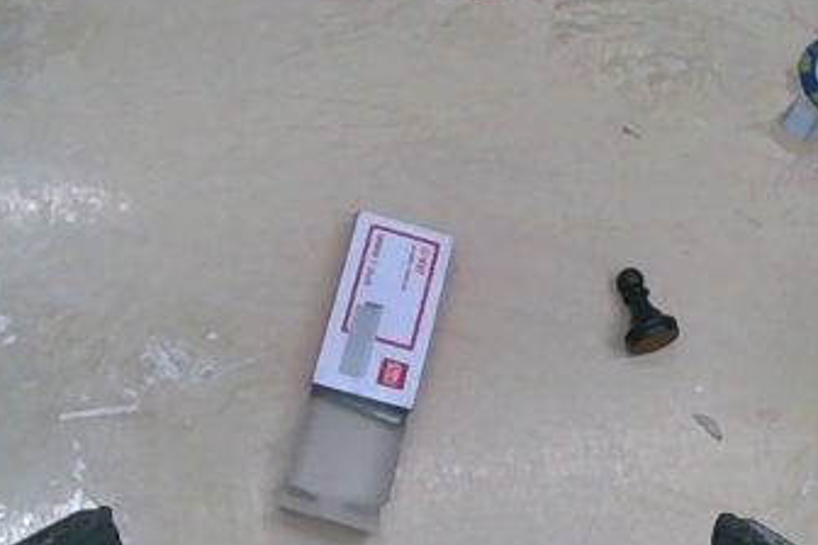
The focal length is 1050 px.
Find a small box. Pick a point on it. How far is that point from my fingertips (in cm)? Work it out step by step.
Where the fingertips would meet: pixel (415, 536), depth ≈ 14.8 cm
Small box: pixel (393, 271), depth ≈ 38.0 cm
Forward = object depth - fingertip depth = 38.0 - 14.8 = 23.2 cm
Right of the fingertips ≈ -2.1 cm
Down from the fingertips ≈ -5.8 cm
Straight-line distance = √(forward² + right² + down²) = √(23.2² + (-2.1)² + (-5.8)²) = 24.0 cm
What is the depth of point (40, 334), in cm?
36.3
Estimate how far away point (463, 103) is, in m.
0.419
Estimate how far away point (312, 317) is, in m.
0.386
